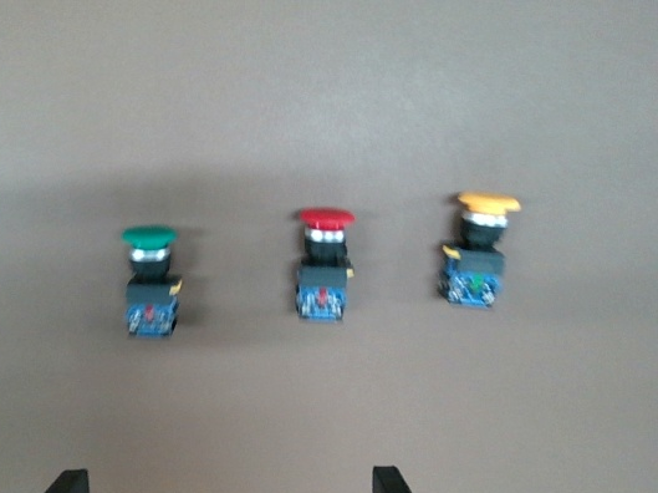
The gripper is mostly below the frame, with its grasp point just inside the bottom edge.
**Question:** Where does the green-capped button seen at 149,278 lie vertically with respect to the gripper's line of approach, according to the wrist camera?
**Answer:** Go 5.4cm up.

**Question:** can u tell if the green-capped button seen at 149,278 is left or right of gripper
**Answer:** I'd say left.

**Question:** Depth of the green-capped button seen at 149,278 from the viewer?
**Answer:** 34.9cm from the camera.

